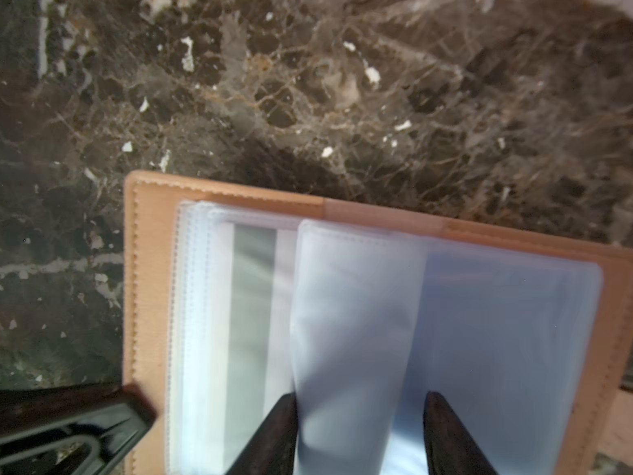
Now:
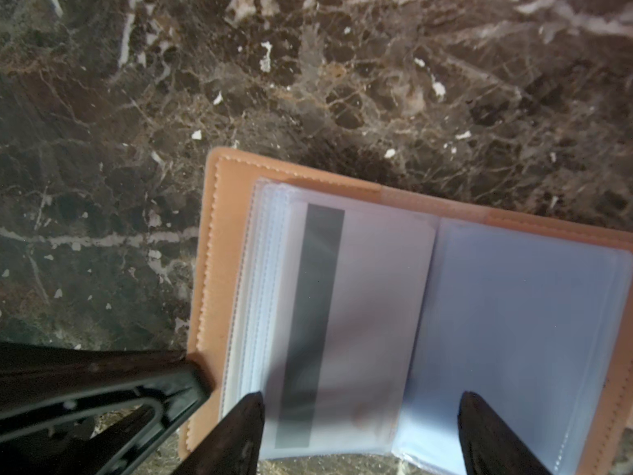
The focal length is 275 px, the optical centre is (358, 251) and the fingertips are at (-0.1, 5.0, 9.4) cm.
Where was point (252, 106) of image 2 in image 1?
[179, 110]
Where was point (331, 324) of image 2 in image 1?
[271, 349]
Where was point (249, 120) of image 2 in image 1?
[178, 127]
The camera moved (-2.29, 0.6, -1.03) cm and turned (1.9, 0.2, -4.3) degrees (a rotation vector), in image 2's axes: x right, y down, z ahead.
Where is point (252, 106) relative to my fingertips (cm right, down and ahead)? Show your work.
In image 1: (179, 110)
Lens distortion: small
With the camera's turn undone = (179, 110) rotated by (-1.9, -0.2, 4.3) degrees = (191, 108)
Parallax in x = 191 - 252 = -61 px
Pixels from centre = 191 - 358 = -167 px
Depth = (focal length × move right - pixels from centre × move ahead) / parallax = (275 × (-2.29) - (-167) × (-1.03)) / (-61) = (-629.75 - 172.01) / (-61) = -801.76 / (-61) = 13.1 cm
Right of the camera ≈ -5.1 cm
Down from the camera ≈ -6.5 cm
Offset = (right, down, depth) - fingertips = (-5.1, -6.5, 13.1) - (-0.1, 5.0, 9.4) = (-5.0, -11.5, 3.7) cm
Is that point where the fingertips would close? no
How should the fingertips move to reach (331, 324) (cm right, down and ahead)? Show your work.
In image 1: (271, 349)
Lens distortion: small
With the camera's turn undone = (271, 349) rotated by (-1.9, -0.2, 4.3) degrees = (261, 353)
Parallax in x = 261 - 331 = -70 px
Pixels from centre = 261 - 358 = -97 px
Depth = (focal length × move right - pixels from centre × move ahead) / parallax = (275 × (-2.29) - (-97) × (-1.03)) / (-70) = (-629.75 - 99.91) / (-70) = -729.66 / (-70) = 10.4 cm
Right of the camera ≈ -1.0 cm
Down from the camera ≈ 2.6 cm
Offset = (right, down, depth) - fingertips = (-1.0, 2.6, 10.4) - (-0.1, 5.0, 9.4) = (-0.9, -2.4, 1.0) cm
Is that point where the fingertips would close? no
